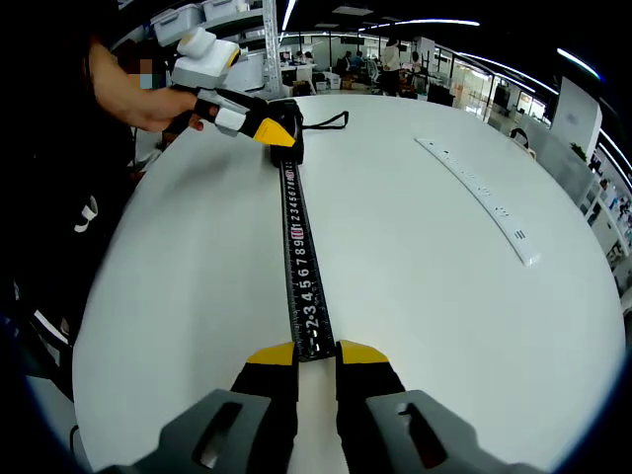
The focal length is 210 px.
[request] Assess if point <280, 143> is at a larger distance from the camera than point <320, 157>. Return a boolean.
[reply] false
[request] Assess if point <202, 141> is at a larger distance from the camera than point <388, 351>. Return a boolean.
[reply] true
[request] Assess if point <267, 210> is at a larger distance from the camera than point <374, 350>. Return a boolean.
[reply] true
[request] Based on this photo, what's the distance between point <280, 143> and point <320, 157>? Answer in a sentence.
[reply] The segment joining point <280, 143> and point <320, 157> has a length of 7.6 cm.
